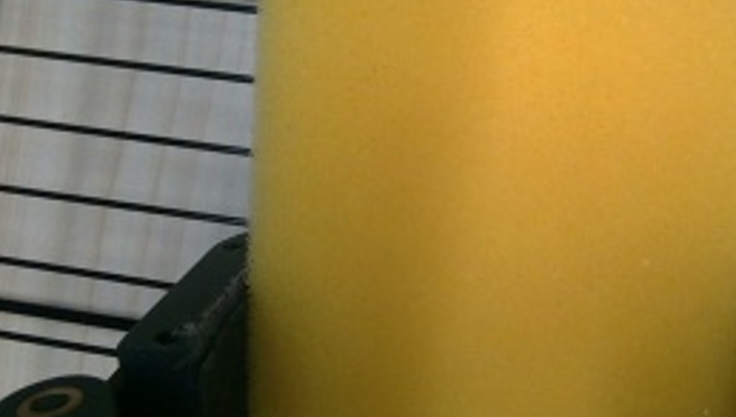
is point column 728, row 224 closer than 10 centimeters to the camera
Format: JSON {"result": true}
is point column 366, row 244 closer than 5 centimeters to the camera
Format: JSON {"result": false}
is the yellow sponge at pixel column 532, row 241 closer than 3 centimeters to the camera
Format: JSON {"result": false}
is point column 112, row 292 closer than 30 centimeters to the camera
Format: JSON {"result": true}
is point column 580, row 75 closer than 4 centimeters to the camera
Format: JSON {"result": false}
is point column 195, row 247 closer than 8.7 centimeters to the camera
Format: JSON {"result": false}
